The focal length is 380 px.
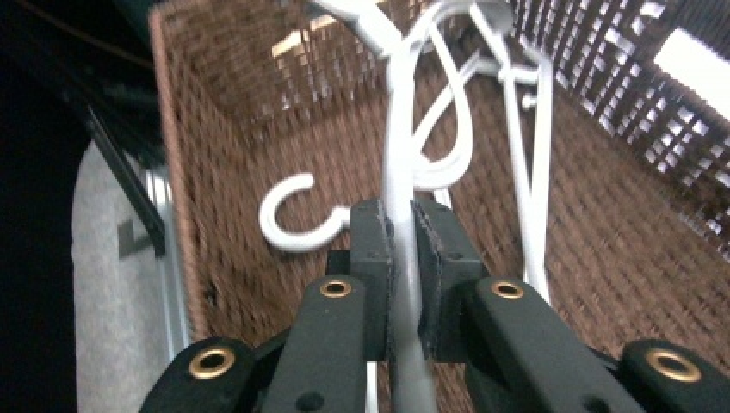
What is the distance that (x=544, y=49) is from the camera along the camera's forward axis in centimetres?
29.8

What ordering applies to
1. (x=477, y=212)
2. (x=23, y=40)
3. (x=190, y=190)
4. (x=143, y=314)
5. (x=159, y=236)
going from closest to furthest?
(x=190, y=190), (x=477, y=212), (x=23, y=40), (x=143, y=314), (x=159, y=236)

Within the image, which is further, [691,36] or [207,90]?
[207,90]

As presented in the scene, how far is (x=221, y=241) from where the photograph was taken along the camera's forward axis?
18.8 centimetres

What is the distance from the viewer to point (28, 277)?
0.89 m

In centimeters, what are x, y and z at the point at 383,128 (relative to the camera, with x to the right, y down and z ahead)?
(1.5, -6.6, 31.2)

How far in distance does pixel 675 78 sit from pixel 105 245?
138.5cm

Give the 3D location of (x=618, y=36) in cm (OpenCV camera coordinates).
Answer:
(16.0, -10.7, 23.4)

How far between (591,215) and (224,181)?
0.798ft

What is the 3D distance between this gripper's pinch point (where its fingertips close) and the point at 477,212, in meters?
0.17

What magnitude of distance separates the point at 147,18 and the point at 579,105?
1.14 metres

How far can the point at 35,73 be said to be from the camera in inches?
35.04

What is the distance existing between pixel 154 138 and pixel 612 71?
1.32 m

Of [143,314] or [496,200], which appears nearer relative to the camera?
[496,200]

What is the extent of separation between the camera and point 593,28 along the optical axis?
0.816 ft

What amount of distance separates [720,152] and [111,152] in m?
1.29

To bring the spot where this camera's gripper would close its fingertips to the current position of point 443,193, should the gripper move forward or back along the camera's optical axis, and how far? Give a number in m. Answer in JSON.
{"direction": "forward", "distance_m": 0.159}

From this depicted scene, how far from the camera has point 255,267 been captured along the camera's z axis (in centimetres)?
22.6

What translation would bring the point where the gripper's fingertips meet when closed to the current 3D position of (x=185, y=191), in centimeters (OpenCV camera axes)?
(-9.3, -1.4, 5.8)

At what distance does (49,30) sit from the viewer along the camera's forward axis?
34.78 inches

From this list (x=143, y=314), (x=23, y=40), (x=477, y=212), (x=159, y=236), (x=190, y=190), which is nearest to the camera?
(x=190, y=190)

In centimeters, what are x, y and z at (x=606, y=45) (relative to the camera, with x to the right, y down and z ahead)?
(16.0, -10.7, 24.5)

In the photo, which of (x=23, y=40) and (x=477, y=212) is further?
(x=23, y=40)

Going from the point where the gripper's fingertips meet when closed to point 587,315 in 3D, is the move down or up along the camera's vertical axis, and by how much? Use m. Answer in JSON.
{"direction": "down", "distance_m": 0.059}

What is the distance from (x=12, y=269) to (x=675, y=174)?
46.81 inches

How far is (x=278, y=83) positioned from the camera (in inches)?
11.91

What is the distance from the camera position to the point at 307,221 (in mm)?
285
